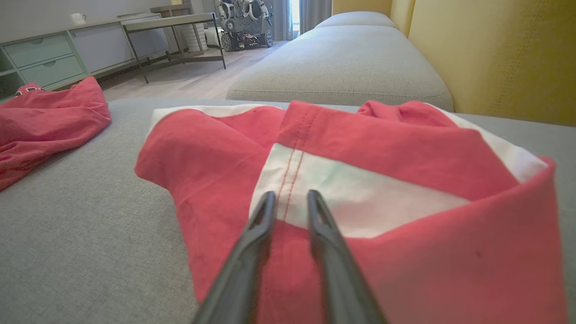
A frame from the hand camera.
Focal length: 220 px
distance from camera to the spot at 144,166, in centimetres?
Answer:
Around 14.7 centimetres.
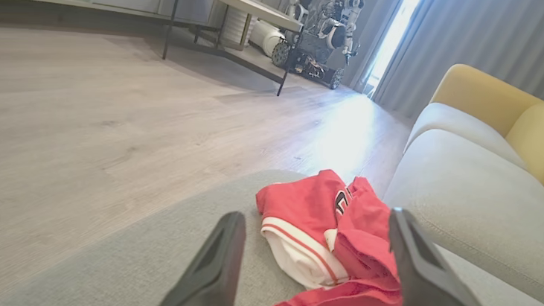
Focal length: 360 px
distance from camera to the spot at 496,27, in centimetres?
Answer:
Around 324.8 centimetres.
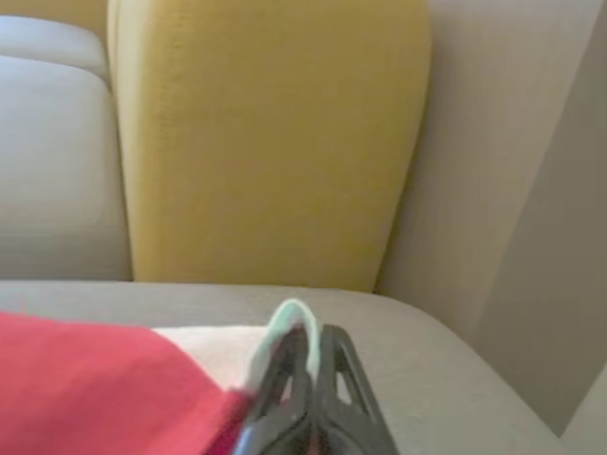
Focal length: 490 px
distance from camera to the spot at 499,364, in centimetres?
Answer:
Around 53.9 centimetres.
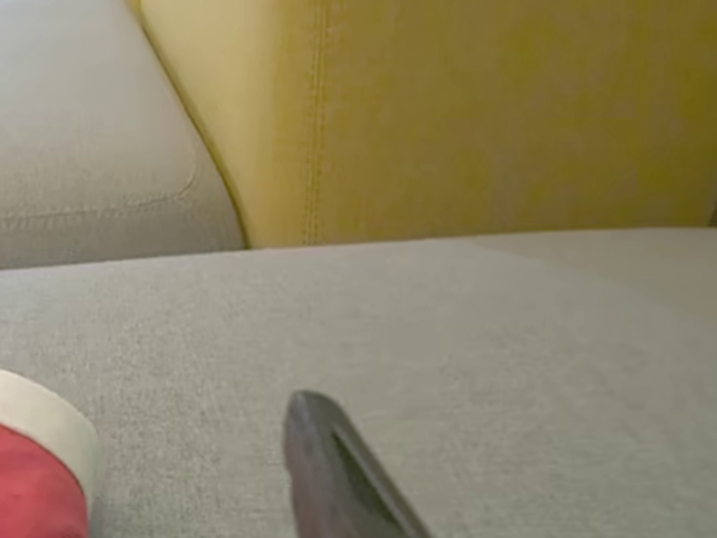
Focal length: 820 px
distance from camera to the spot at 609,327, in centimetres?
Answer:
Around 35.5 centimetres.
